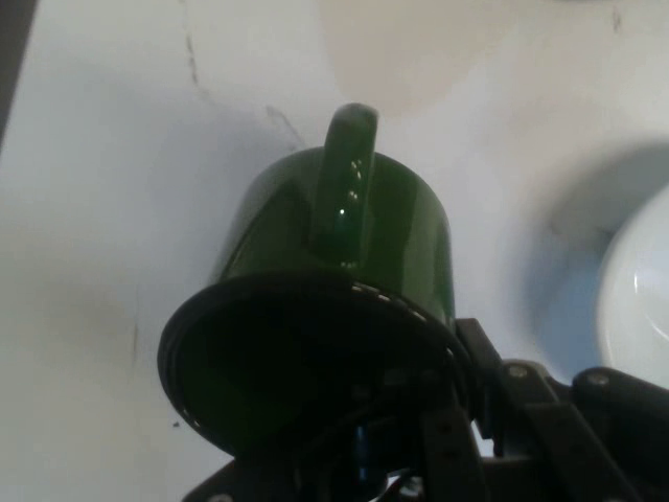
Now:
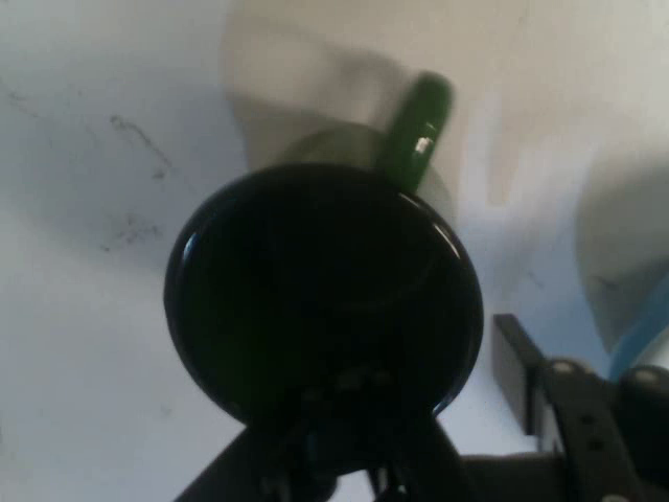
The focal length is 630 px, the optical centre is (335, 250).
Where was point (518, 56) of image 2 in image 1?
[542, 65]
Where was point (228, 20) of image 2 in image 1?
[352, 40]
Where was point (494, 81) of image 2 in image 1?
[526, 81]
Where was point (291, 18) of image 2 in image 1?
[393, 39]
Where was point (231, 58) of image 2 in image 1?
[351, 64]
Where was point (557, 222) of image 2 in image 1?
[571, 183]
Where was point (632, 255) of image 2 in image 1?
[627, 210]
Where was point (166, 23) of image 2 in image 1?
[312, 42]
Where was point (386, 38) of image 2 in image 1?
[454, 52]
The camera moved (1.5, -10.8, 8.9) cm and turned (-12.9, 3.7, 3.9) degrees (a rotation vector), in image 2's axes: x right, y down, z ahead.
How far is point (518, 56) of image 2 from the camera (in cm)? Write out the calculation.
In image 1: (542, 65)
Lens distortion: small
Corrected for the turn = (542, 65) rotated by (12.9, -3.7, -3.9) degrees = (497, -111)
Disparity in y = -111 - 56 = -167 px
Pixels from centre = -111 - 250 = -361 px
Depth = (focal length * move down - pixels from centre * move ahead) / disparity = (630 * (-10.8) - (-361) * 8.9) / (-167) = (-6804 - (-3212.9)) / (-167) = -3591.1 / (-167) = 21.5 cm
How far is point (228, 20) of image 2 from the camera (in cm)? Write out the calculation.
In image 1: (352, 40)
Lens distortion: small
Corrected for the turn = (352, 40) rotated by (12.9, -3.7, -3.9) degrees = (290, -133)
Disparity in y = -133 - 20 = -153 px
Pixels from centre = -133 - 250 = -383 px
Depth = (focal length * move down - pixels from centre * move ahead) / disparity = (630 * (-10.8) - (-383) * 8.9) / (-153) = (-6804 - (-3408.7)) / (-153) = -3395.3 / (-153) = 22.2 cm
